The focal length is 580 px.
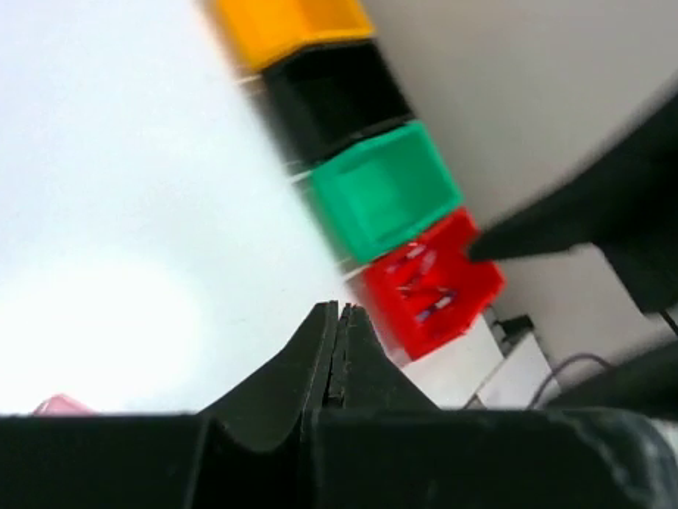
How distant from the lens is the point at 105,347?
46.1cm

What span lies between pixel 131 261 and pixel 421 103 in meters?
0.556

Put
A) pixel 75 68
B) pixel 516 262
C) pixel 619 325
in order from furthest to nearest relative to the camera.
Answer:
pixel 516 262
pixel 619 325
pixel 75 68

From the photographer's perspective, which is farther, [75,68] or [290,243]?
[290,243]

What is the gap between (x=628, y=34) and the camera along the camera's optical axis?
69.0 centimetres

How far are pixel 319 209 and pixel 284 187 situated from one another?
52 mm

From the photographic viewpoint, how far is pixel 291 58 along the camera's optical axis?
2.111 ft

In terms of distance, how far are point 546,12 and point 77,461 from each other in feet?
2.735

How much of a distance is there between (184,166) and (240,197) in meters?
0.066

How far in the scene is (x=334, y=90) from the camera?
0.768 metres

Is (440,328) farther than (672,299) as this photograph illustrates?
Yes

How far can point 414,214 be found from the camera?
2.541 feet

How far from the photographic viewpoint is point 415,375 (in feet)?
2.272

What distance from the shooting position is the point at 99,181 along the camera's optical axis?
50.6 cm

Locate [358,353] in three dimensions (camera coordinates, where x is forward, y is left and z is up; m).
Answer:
(0.105, -0.004, -0.018)

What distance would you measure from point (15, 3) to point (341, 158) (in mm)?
338

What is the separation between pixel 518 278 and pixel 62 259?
66.0 cm

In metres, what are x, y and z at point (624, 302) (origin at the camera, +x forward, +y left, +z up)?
(0.809, -0.410, -0.069)

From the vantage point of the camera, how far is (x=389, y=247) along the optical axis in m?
0.652

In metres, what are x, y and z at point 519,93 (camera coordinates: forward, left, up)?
(0.799, -0.256, 0.228)

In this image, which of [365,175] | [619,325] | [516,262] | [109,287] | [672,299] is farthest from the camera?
[516,262]

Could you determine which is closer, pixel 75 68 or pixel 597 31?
pixel 75 68

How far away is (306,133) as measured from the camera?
65.3cm
